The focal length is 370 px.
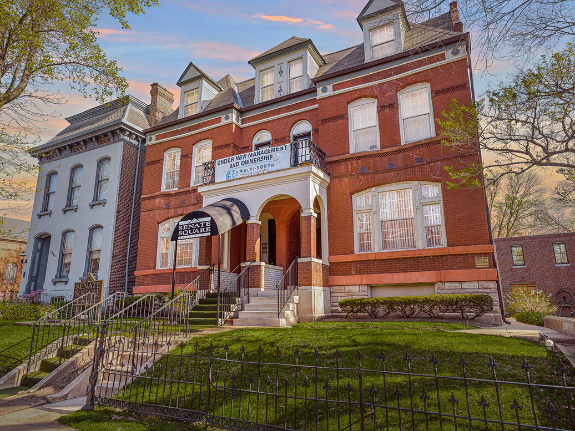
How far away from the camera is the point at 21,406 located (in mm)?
6769

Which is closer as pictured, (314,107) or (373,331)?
(373,331)

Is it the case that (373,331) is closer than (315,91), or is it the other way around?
(373,331)

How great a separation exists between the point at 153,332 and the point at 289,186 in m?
7.11

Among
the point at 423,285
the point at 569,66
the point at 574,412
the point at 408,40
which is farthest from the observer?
the point at 408,40

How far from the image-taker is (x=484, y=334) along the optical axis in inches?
317

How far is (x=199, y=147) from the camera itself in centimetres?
1870

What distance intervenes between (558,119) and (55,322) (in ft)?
43.5

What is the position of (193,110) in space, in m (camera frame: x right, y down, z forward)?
(-4.96, -5.54, 19.56)

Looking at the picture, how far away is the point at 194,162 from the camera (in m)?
18.5

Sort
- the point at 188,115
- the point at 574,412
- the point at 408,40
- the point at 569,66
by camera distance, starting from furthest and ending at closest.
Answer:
1. the point at 188,115
2. the point at 408,40
3. the point at 569,66
4. the point at 574,412

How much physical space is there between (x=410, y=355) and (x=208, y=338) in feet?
15.3

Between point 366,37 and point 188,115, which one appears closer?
point 366,37

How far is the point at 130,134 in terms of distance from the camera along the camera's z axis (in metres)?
21.0

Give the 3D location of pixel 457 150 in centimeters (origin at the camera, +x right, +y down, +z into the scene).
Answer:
(571, -221, 1243)

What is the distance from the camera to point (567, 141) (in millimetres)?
7994

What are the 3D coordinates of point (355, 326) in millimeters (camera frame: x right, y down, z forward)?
(1759, 2883, 9568)

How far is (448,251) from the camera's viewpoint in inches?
476

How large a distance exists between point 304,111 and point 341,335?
11038mm

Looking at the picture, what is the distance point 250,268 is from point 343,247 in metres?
3.54

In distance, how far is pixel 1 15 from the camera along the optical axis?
11372 mm

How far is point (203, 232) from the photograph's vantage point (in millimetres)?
12173

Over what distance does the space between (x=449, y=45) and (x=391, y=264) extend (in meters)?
8.08
